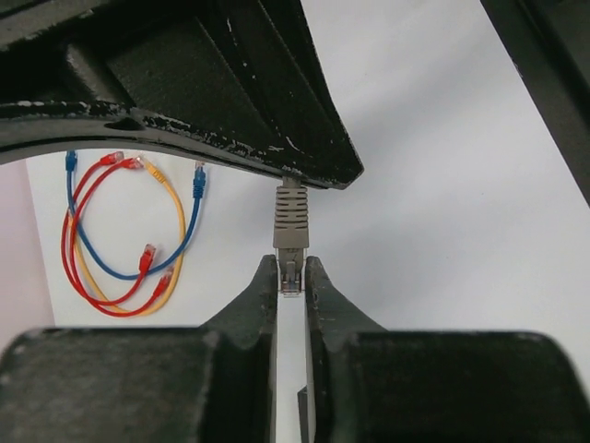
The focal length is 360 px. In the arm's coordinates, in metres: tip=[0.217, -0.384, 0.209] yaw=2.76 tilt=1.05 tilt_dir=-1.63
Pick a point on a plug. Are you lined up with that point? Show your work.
Plug: pixel (291, 273)
Spot straight below the gripper: (404, 254)
Error right in the picture ≈ 0.013 m, ignoring height (the point only appears left of the landing spot because of the viewpoint)
Error up in the picture ≈ -0.002 m
Picture right, in the arm's axes = (cos(yaw), sin(yaw)) = (cos(2.76), sin(2.76)) = (-0.928, 0.372)
Picture up, in the arm's axes = (-sin(yaw), cos(yaw)) = (-0.372, -0.928)
Move = error right × picture right + error up × picture up = 0.013 × (-0.928, 0.372) + (-0.002) × (-0.372, -0.928) = (-0.011, 0.007) m
Target = tip + move = (0.217, -0.384) + (-0.011, 0.007) = (0.206, -0.377) m
Length of the move = √((-0.011)² + 0.007²) = 0.013 m
Lined up (within 0.02 m)? 0.013 < 0.02, so yes
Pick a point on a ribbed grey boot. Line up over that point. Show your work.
Ribbed grey boot: pixel (291, 219)
Spot straight below the gripper: (404, 254)
Error right in the picture ≈ 0.015 m, ignoring height (the point only appears left of the landing spot because of the viewpoint)
Error up in the picture ≈ 0.016 m
Picture right, in the arm's axes = (cos(yaw), sin(yaw)) = (cos(2.76), sin(2.76)) = (-0.928, 0.372)
Picture up, in the arm's axes = (-sin(yaw), cos(yaw)) = (-0.372, -0.928)
Move = error right × picture right + error up × picture up = 0.015 × (-0.928, 0.372) + 0.016 × (-0.372, -0.928) = (-0.020, -0.009) m
Target = tip + move = (0.217, -0.384) + (-0.020, -0.009) = (0.197, -0.393) m
Length of the move = √((-0.020)² + (-0.009)²) = 0.022 m
Lined up to begin with (within 0.02 m)? 0.022 ≥ 0.02, so no
